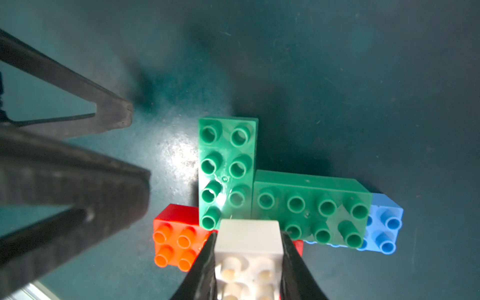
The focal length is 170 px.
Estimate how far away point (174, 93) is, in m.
0.134
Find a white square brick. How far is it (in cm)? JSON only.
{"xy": [249, 241], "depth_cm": 7.4}
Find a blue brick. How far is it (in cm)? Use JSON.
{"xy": [384, 225], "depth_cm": 10.5}
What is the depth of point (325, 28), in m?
0.113
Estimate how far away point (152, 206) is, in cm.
15.7
